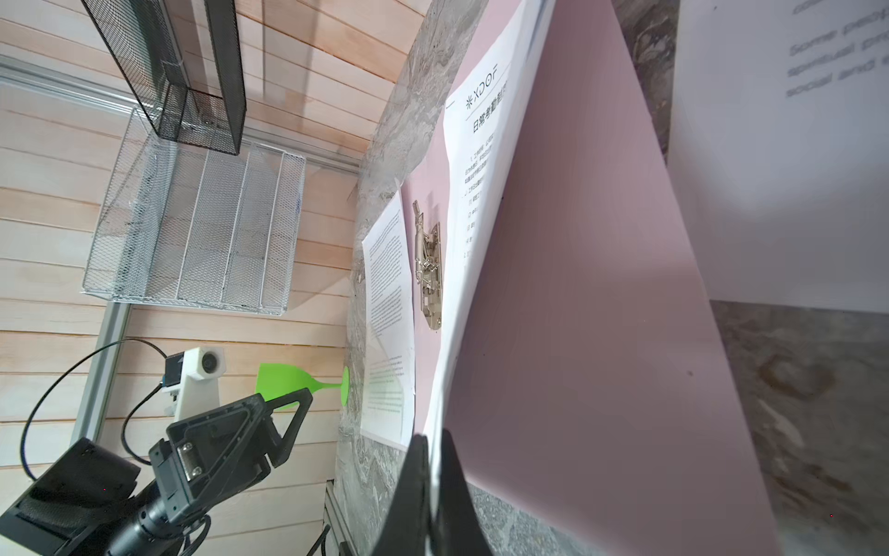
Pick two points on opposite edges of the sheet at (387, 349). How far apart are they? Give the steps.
True span ≈ 30.5 cm
Endpoints: (387, 444), (389, 203)
Span in the image = √((389 − 387)² + (444 − 203)²) = 241 px
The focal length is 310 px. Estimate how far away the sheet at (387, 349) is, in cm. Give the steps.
Depth = focal length × true span / span in the image = 310 × 30.5 / 241 = 39.2 cm
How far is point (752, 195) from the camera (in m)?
0.10
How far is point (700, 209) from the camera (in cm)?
11.3
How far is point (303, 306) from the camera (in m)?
0.76
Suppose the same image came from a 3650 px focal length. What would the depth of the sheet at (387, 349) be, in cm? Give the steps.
Depth = focal length × true span / span in the image = 3650 × 30.5 / 241 = 461.9 cm
